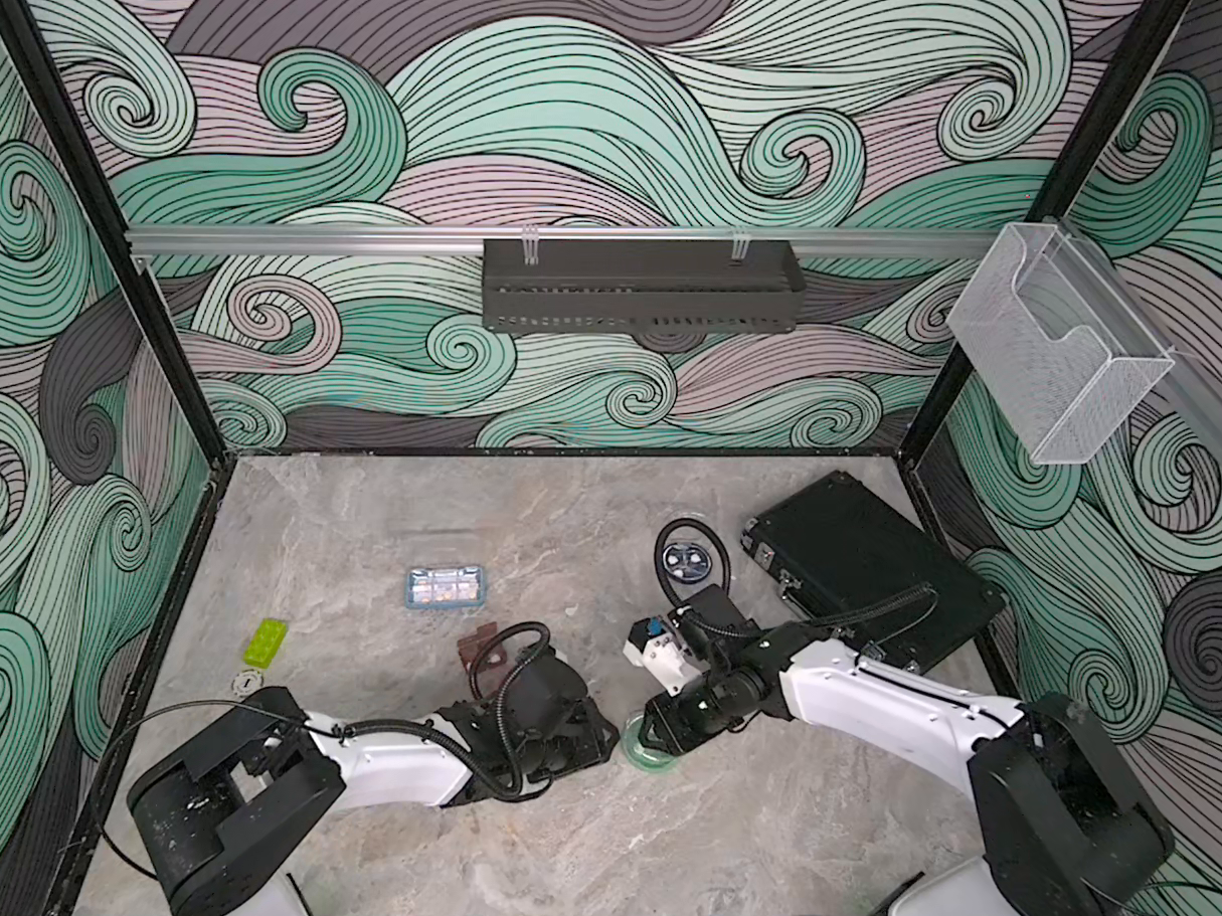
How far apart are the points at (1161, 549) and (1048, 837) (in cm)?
54.1
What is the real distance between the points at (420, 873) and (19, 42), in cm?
100.1
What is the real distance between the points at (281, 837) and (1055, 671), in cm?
97.0
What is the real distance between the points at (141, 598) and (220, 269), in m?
0.483
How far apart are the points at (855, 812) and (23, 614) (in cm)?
98.0
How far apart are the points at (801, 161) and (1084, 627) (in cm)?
67.6
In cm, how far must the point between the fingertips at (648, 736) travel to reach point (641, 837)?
11.1
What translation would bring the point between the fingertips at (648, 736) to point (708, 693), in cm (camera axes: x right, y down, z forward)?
4.5, -8.0, -11.3
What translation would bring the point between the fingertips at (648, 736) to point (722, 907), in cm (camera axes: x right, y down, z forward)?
6.9, 16.3, -7.6
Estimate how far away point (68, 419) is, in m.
0.895
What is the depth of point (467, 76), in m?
0.841
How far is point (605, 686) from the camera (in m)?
0.977
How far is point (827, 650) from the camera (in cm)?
62.4
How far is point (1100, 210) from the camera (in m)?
0.871
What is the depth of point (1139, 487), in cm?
82.0
